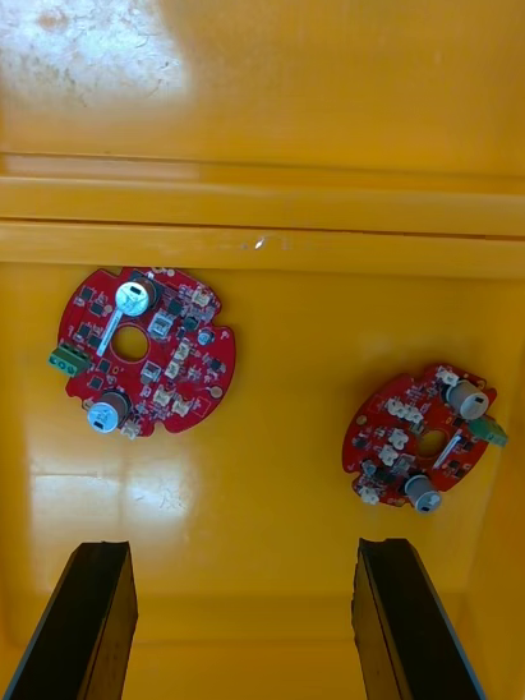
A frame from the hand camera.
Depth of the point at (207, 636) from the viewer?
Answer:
About 34.5 centimeters.
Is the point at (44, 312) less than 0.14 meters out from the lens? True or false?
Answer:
False.
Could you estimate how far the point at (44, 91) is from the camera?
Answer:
About 21.3 centimeters.
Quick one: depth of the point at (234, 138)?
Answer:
About 22.7 centimeters.
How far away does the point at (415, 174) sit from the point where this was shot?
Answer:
About 23.8 centimeters.
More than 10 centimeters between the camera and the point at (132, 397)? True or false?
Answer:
True.
